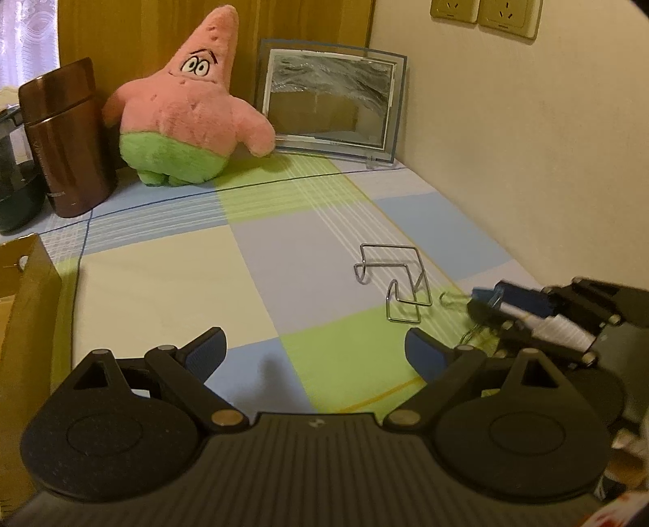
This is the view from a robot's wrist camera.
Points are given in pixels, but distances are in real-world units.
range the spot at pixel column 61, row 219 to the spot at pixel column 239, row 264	11 inches.
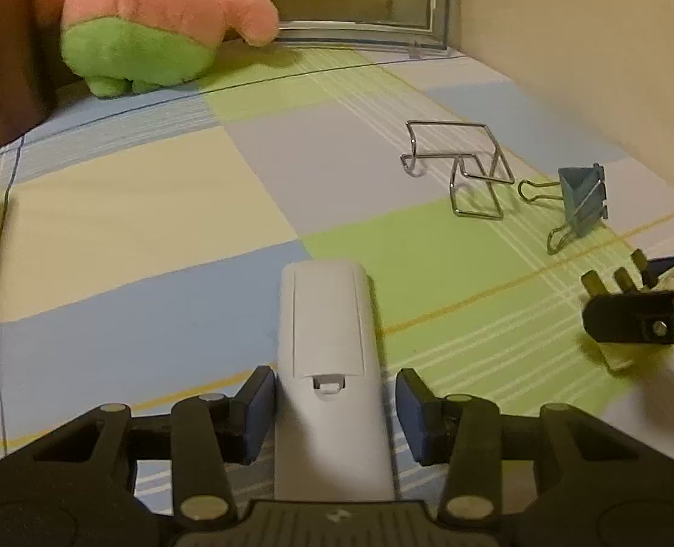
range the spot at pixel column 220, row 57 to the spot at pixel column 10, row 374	14 inches.
